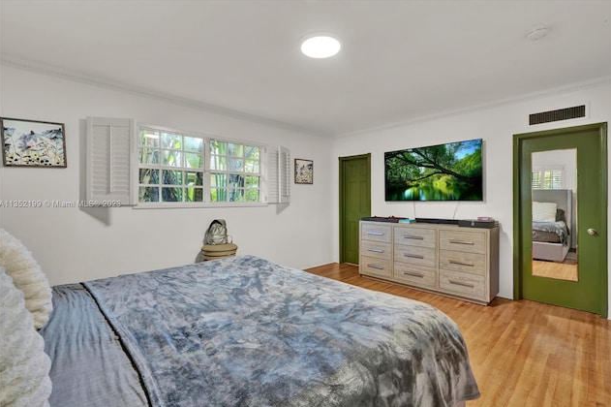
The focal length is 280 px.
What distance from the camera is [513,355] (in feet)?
7.14

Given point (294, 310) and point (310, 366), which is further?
point (294, 310)

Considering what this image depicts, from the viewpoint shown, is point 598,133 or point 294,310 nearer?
point 294,310

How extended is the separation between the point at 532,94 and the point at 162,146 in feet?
14.3

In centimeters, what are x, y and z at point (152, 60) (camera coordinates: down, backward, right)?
(-125, -245, -134)

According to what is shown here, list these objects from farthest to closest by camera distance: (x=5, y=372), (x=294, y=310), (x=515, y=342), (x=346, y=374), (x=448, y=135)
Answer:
(x=448, y=135) > (x=515, y=342) > (x=294, y=310) > (x=346, y=374) > (x=5, y=372)

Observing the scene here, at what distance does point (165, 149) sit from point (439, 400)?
348 centimetres

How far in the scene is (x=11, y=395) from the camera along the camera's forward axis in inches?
22.3

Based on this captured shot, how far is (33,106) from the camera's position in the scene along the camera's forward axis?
8.39 feet

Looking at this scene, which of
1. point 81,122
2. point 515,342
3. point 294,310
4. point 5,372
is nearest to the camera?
point 5,372

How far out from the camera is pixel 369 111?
387 cm

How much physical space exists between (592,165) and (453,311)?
6.98 ft

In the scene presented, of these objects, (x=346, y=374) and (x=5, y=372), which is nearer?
(x=5, y=372)

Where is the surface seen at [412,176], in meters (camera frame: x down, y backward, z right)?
(-0.41, -4.26, 1.64)

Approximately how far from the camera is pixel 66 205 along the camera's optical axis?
271 centimetres

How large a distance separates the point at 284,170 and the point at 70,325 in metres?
3.44

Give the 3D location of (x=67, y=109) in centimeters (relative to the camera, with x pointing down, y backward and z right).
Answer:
(-91, -271, -231)

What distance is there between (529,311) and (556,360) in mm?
1061

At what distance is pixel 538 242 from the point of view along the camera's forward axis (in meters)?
3.28

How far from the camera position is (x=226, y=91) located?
314cm

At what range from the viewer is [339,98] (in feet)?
11.0

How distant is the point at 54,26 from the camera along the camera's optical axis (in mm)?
1984

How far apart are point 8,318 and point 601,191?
14.3 ft
